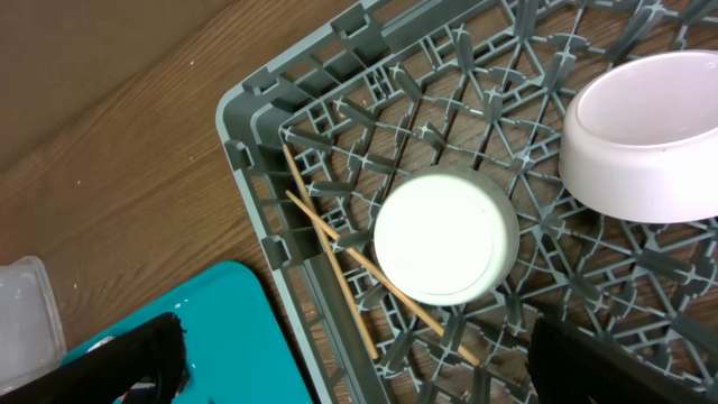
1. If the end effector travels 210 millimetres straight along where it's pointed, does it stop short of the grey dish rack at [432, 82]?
yes
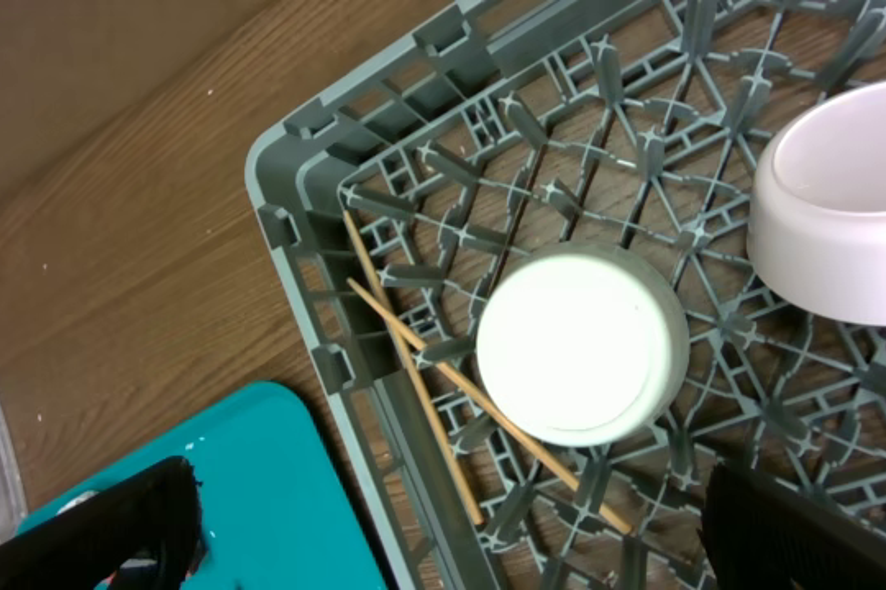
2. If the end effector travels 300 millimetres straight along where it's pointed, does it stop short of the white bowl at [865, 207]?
no
